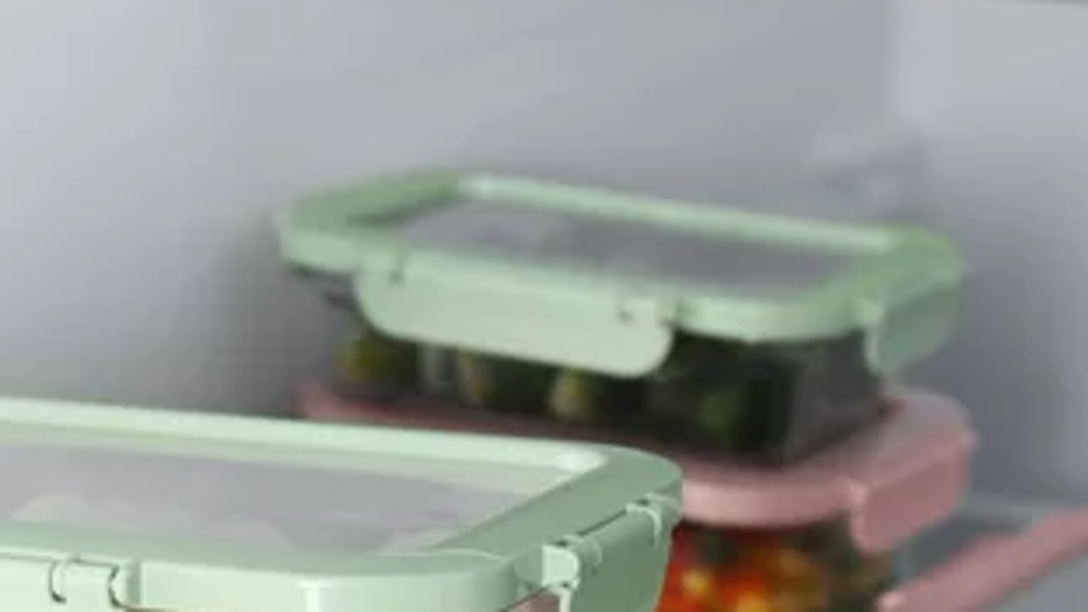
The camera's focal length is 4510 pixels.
[INFO] real distance the container with corn kernel at <764, 554> to the green container lid at <89, 529> (centimetres): 28.6
[INFO] the container with broccoli at <624, 306> major axis length (centimetres): 15.7
[INFO] the pink lid container at <764, 498> max extent (centimetres): 15.8
[INFO] the container with broccoli at <624, 306> depth from viewpoint (centimetres): 105.1
[INFO] closer to camera (the green container lid at <89, 529> vs the container with corn kernel at <764, 554>): green container lid
